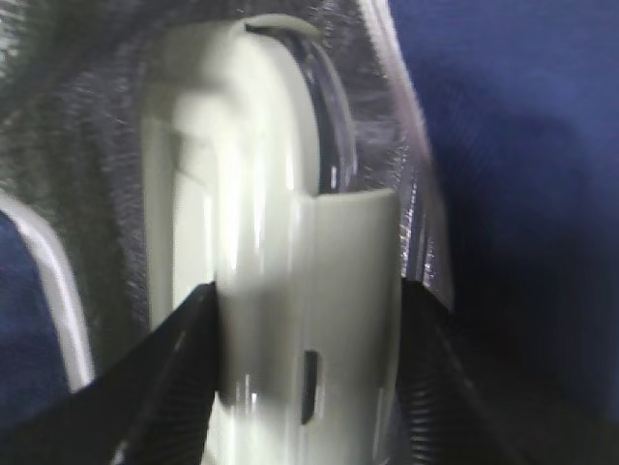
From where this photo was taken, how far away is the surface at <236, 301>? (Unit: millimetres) That's 97 millimetres.
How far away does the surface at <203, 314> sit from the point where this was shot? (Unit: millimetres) Roughly 100 millimetres from the viewpoint.
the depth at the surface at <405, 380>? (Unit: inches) Close to 4.3 inches.
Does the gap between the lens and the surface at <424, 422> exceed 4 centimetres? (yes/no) Yes
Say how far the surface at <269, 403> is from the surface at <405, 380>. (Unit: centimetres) They're about 3.2 centimetres apart.
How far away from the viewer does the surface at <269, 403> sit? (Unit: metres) The surface at <269, 403> sits about 0.096 metres away.
